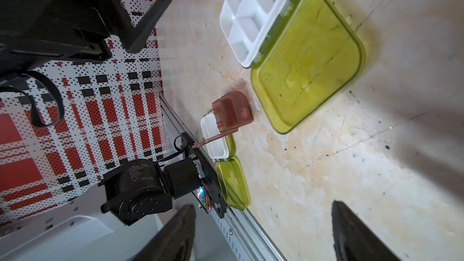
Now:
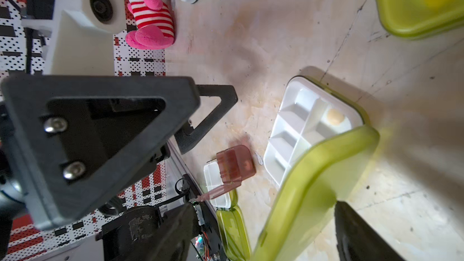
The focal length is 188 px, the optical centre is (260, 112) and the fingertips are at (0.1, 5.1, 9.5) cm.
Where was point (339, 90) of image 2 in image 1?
[345, 11]
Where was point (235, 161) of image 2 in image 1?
[231, 109]
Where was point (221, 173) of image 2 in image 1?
[218, 124]
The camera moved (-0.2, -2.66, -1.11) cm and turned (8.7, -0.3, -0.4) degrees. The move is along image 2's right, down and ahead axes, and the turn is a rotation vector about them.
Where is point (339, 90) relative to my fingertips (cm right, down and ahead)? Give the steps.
Match in image 1: (345, 11)
Lens distortion: small, but non-square pixels can throw off triangulation
Depth by eye ≈ 13.6 cm
Right of the camera = (x - centre x) · depth / focal length = (339 - 260) · 13.6 / 188 = 5.7 cm
Down from the camera = (y - centre y) · depth / focal length = (90 - 112) · 13.6 / 188 = -1.6 cm
Offset = (right, down, depth) - fingertips = (5.7, -1.6, 13.6) - (0.1, 5.1, 9.5) = (5.6, -6.7, 4.1) cm
Between the fingers? no
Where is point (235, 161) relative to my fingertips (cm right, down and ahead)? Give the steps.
Match in image 1: (231, 109)
Lens distortion: small, but non-square pixels can throw off triangulation
Depth by eye ≈ 22.2 cm
Right of the camera ≈ -3.0 cm
Down from the camera ≈ 5.3 cm
Offset = (right, down, depth) - fingertips = (-3.0, 5.3, 22.2) - (0.1, 5.1, 9.5) = (-3.1, 0.2, 12.7) cm
Between the fingers? no
